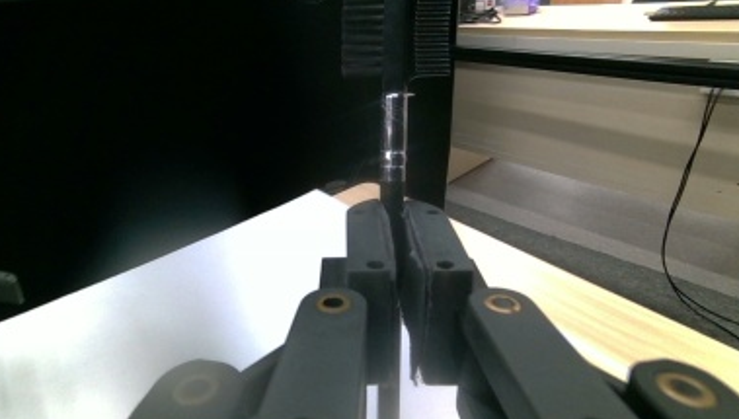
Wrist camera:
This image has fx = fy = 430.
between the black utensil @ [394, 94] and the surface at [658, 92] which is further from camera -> surface at [658, 92]
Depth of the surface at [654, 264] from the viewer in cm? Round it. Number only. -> 143
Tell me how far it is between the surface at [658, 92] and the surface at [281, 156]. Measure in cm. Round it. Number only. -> 104
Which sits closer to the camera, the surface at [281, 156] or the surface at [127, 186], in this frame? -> surface at [127, 186]
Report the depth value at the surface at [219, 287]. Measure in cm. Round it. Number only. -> 48
